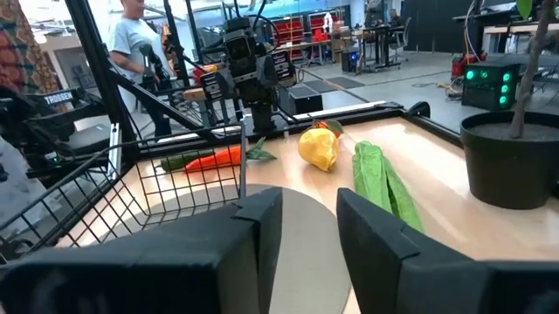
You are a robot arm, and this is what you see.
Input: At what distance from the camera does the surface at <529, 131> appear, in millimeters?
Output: 357mm
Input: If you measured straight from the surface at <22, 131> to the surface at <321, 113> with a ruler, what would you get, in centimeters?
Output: 81.1cm
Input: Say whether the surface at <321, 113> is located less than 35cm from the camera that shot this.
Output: No
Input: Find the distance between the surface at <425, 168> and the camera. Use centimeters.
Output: 48.8cm
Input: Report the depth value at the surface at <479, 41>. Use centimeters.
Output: 351.2cm
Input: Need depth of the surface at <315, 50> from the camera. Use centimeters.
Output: 507.4cm
